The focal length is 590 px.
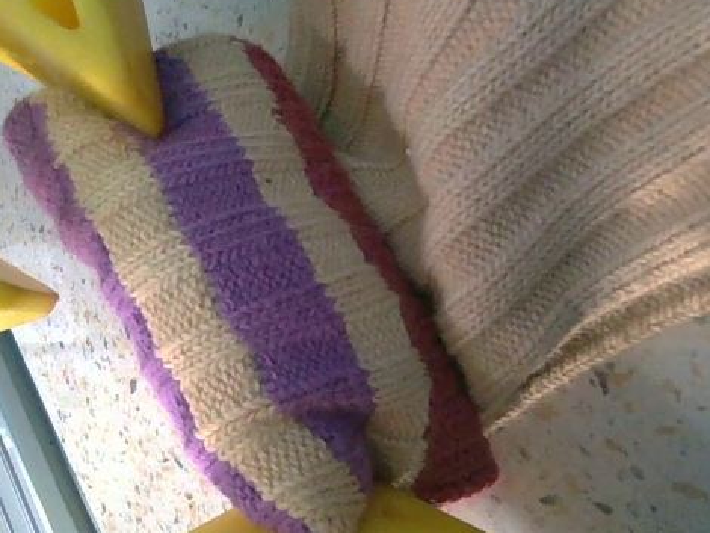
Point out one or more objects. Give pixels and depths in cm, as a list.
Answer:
- tan sock [568, 156]: 7.5 cm
- speckled table [691, 503]: 8.0 cm

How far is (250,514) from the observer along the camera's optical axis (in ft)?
0.227

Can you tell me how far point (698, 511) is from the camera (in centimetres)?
8.0

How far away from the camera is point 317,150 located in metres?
0.088

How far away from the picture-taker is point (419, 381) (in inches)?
3.10

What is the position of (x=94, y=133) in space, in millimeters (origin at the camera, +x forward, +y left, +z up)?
(77, 34, 17)

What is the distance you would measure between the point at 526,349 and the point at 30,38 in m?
0.072

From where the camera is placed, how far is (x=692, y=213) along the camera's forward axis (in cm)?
7.2

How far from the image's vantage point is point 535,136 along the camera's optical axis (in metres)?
0.075

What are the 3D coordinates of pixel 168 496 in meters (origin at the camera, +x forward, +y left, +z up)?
(0.166, 0.054, -0.067)

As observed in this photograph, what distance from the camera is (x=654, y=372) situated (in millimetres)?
82

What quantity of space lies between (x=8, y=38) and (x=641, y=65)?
7.4cm

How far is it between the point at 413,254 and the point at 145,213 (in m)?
0.037

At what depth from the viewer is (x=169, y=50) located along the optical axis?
85 mm

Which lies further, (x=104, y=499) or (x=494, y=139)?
(x=104, y=499)

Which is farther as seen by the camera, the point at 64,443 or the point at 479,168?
the point at 64,443

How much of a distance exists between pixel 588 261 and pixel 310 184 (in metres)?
0.038

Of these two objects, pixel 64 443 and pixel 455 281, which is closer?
pixel 455 281
